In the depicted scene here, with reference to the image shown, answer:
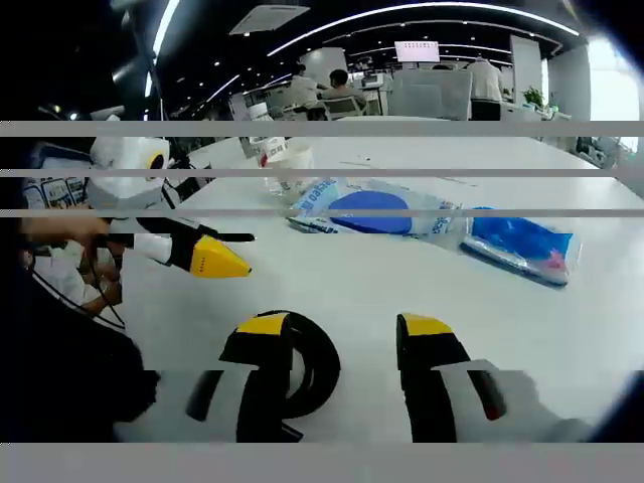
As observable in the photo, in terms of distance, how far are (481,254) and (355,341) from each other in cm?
16.5

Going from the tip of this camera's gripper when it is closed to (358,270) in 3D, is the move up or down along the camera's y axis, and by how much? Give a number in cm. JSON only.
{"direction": "up", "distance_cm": 3.0}

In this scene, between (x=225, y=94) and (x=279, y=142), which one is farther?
(x=225, y=94)

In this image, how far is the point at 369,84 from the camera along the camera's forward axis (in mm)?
2803

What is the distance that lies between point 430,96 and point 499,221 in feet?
3.191

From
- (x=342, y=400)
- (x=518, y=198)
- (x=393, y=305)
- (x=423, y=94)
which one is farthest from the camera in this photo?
(x=423, y=94)

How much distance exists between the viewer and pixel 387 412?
117 millimetres

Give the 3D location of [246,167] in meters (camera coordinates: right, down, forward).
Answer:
(-0.313, -0.261, 0.627)

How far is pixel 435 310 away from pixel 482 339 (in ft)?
0.174

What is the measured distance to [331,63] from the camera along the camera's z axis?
3442mm

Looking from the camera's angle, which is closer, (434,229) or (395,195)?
(434,229)

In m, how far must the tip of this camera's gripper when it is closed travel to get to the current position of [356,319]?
0.054

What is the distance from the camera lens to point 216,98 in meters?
3.885

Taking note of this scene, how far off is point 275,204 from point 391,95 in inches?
40.08

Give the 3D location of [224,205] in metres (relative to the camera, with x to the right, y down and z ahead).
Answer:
(-0.260, -0.091, 0.426)

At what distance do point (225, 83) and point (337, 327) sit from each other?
6.366 m

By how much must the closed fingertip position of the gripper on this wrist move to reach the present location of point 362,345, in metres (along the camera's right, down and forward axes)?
(0.007, 0.027, 0.034)

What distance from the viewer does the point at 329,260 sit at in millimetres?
240

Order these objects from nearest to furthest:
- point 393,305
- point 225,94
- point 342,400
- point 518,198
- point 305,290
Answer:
point 342,400 < point 393,305 < point 305,290 < point 518,198 < point 225,94

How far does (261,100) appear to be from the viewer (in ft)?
13.855

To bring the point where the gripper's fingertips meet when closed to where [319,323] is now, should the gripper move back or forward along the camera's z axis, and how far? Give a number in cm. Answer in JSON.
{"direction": "forward", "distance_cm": 5.7}

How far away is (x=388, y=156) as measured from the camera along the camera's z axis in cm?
44.0

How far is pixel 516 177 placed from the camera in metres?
0.311

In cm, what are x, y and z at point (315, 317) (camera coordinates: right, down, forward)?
(-2.3, 6.6, 18.9)

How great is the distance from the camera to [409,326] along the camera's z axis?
0.310 feet

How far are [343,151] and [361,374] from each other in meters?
0.508

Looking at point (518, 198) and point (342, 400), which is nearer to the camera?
point (342, 400)
